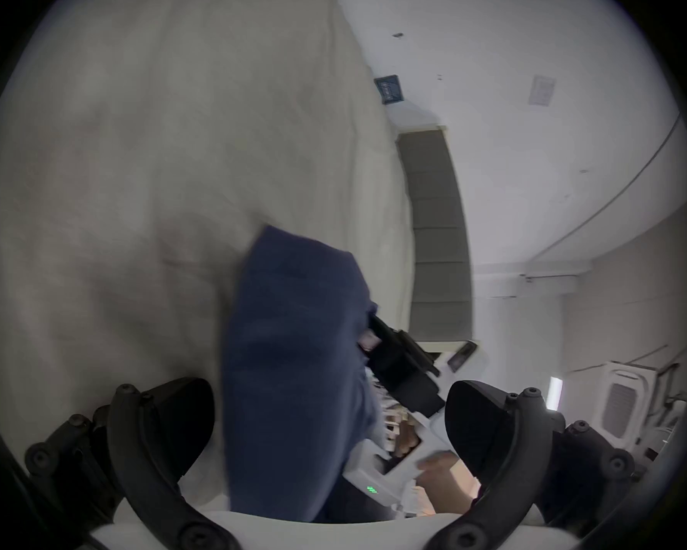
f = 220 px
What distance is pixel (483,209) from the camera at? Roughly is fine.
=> 192 centimetres.
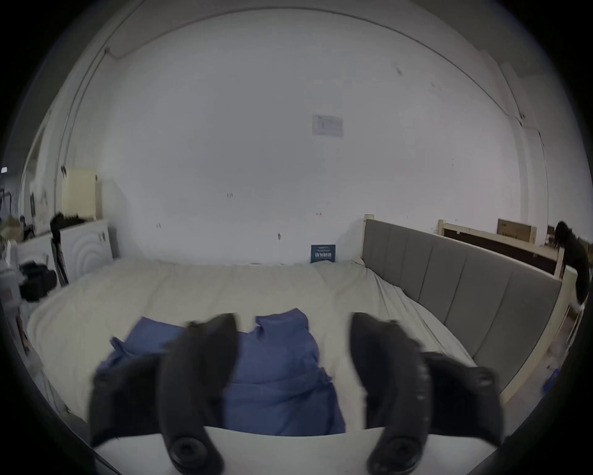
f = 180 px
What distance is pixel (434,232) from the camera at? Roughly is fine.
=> 127 centimetres.
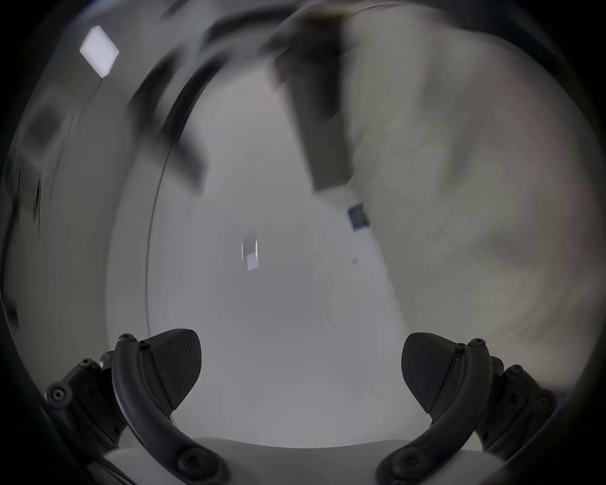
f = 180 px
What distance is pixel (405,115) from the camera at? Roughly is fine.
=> 31 centimetres.
